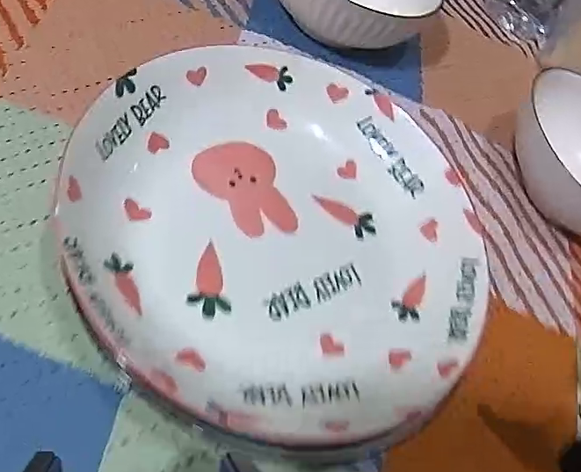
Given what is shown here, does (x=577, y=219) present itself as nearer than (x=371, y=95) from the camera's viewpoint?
No

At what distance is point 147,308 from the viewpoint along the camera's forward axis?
10.18 inches

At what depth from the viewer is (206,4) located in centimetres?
41.0

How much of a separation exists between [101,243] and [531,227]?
0.277 metres

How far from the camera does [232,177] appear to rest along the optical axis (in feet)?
1.021

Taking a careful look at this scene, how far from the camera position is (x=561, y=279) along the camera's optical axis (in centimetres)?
39.4

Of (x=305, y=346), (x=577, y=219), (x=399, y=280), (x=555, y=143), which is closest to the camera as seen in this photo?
(x=305, y=346)

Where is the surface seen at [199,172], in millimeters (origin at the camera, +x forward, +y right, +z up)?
(306, -42, 30)

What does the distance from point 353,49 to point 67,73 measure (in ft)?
0.624

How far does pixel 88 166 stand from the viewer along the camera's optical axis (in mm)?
265

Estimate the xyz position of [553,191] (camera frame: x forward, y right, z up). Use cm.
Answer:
(37.3, 15.9, 3.0)

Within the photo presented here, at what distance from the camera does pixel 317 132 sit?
0.342 meters

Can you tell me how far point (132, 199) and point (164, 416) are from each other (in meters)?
0.095

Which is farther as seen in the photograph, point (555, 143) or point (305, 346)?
point (555, 143)

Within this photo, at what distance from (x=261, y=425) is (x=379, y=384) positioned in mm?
65

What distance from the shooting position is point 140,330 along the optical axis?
0.805 feet

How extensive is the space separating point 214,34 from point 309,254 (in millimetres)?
171

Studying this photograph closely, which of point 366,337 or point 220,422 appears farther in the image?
point 366,337

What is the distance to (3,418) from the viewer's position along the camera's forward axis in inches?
9.47

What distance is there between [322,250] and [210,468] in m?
0.111

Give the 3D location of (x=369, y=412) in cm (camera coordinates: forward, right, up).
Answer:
(25.5, 3.3, -6.8)

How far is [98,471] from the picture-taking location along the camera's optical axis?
9.62 inches

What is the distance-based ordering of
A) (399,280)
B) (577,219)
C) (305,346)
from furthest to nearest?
(577,219)
(399,280)
(305,346)
